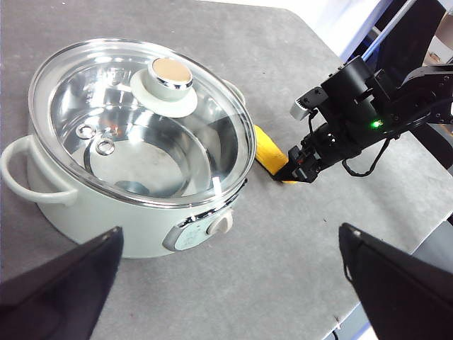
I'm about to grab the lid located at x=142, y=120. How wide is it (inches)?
9.3 in.
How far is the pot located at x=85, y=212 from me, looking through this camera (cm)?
29.8 cm.
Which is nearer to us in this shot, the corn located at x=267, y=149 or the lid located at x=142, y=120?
The lid.
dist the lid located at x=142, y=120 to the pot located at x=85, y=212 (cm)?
18.8 cm.
